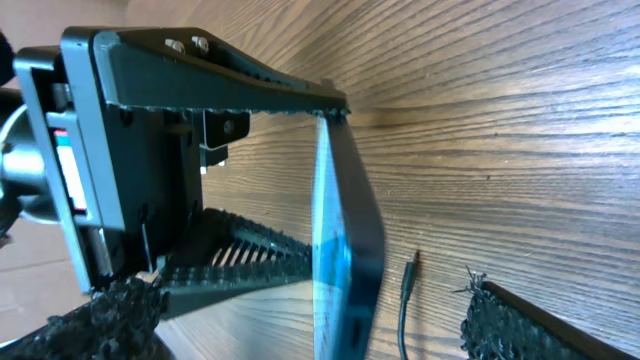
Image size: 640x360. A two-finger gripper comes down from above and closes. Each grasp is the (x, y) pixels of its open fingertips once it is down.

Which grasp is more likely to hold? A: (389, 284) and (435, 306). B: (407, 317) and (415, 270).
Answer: A

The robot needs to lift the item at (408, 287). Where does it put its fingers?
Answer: [[396, 291], [429, 301]]

